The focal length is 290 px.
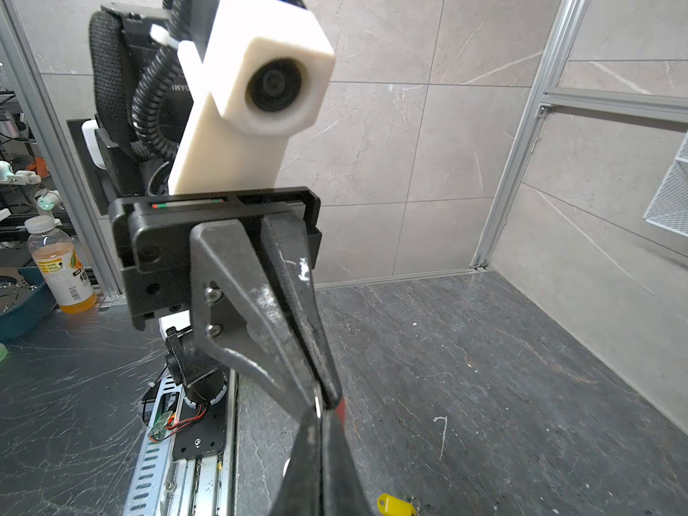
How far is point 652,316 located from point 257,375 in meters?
0.741

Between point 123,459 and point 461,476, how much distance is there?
478 millimetres

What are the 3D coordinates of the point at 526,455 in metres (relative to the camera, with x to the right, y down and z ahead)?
(0.271, 0.277, 0.455)

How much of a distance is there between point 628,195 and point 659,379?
1.043 ft

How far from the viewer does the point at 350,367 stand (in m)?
0.552

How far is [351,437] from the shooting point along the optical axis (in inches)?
17.64

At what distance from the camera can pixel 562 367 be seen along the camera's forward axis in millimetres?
604

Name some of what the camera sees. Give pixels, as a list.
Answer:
- yellow tag [395,504]

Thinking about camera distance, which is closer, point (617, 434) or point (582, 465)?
point (582, 465)

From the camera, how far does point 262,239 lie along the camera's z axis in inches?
5.53

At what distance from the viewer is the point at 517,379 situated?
0.567m

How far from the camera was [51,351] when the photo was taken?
510 mm

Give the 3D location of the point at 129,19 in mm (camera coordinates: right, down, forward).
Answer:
(-108, -113, 138)

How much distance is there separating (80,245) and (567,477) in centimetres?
100.3

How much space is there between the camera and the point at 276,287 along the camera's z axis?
12.9 centimetres

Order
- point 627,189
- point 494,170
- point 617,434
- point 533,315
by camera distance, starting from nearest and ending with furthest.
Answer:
1. point 617,434
2. point 627,189
3. point 533,315
4. point 494,170

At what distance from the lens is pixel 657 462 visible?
1.543 feet

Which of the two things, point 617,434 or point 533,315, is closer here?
point 617,434
